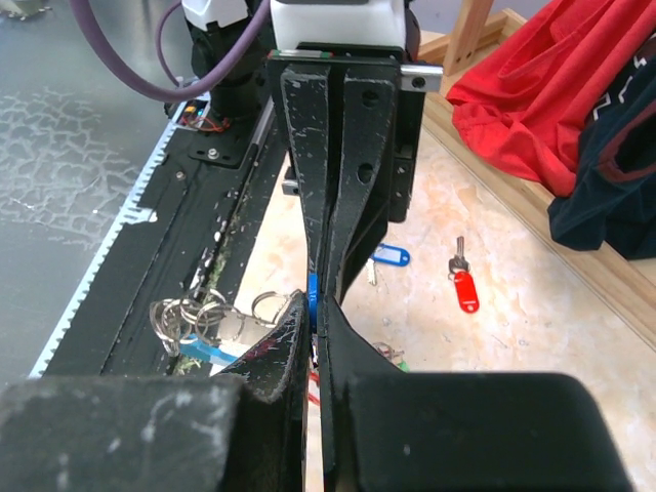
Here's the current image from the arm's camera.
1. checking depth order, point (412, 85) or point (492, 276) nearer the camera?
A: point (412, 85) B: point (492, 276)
A: point (412, 85)
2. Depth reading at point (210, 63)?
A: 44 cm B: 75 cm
A: 44 cm
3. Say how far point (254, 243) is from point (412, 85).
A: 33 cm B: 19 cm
A: 33 cm
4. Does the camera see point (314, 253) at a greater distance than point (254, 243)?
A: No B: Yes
A: No
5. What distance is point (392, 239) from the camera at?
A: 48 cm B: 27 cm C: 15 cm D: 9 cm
A: 48 cm
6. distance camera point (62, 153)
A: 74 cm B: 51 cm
B: 51 cm
